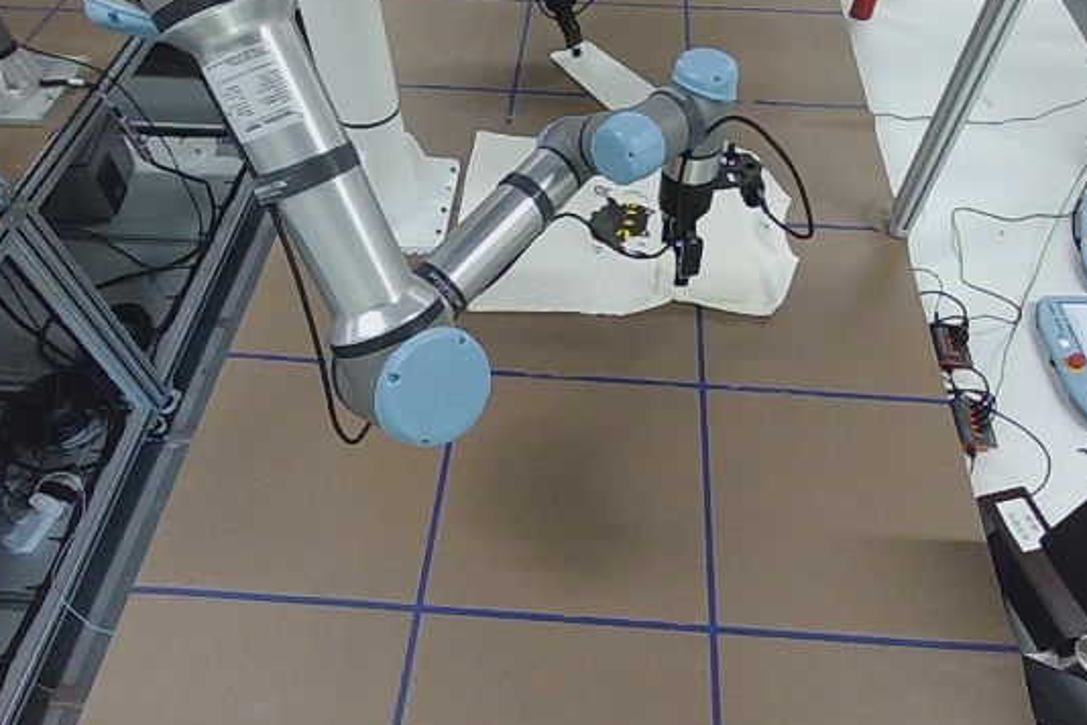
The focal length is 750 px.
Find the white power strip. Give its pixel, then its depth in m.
(29, 534), 1.847 m
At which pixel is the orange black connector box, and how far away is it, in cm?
(953, 347), 138.0 cm
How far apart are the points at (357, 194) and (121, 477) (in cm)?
170.8
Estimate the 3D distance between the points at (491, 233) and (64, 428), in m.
1.658
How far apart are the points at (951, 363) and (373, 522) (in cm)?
103.9
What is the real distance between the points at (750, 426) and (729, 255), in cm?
37.5
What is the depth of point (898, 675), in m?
0.974
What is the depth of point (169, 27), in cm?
56.7
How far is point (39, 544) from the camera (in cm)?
185.6
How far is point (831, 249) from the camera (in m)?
1.424
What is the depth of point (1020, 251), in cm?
157.1
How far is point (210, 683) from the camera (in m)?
0.964
